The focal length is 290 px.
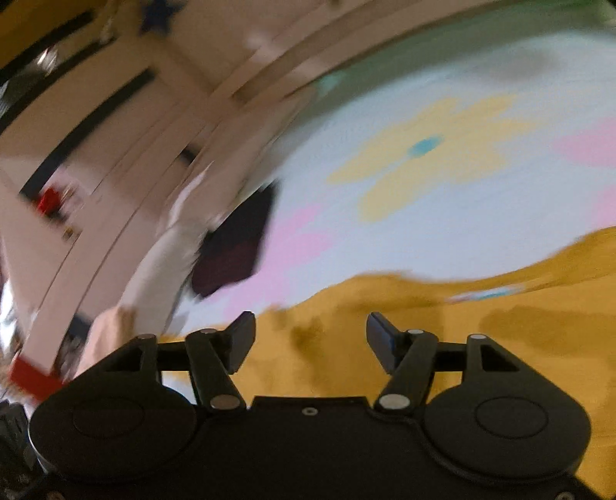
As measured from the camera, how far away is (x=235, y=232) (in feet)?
1.753

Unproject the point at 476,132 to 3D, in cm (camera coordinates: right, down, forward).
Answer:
(20.4, -15.9, 28.8)

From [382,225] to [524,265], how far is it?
0.167 meters

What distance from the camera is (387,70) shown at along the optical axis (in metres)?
0.549

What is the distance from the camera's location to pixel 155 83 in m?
0.731

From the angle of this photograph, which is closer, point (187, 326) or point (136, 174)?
point (187, 326)

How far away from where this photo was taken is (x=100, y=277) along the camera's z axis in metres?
0.617

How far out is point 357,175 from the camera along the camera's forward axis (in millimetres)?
402

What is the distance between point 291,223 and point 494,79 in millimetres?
407

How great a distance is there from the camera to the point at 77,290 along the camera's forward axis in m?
0.566

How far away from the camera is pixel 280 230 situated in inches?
18.00

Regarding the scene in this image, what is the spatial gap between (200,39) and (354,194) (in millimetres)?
863

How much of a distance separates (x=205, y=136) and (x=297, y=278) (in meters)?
0.757

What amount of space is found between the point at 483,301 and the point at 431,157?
0.212m

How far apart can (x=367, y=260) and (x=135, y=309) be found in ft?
1.507

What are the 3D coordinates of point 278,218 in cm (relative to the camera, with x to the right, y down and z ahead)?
(-5.9, -7.1, 48.4)

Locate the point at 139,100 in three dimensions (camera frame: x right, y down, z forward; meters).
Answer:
(-0.562, -0.519, 0.698)

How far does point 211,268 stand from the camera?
0.509m

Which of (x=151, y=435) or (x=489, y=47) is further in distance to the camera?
(x=489, y=47)

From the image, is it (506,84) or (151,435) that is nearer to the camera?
(151,435)

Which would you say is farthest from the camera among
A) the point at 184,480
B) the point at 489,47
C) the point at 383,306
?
the point at 489,47

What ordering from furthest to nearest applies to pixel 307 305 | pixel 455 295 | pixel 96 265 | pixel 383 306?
pixel 96 265 > pixel 307 305 > pixel 383 306 > pixel 455 295

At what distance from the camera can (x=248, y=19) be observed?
24.99 inches
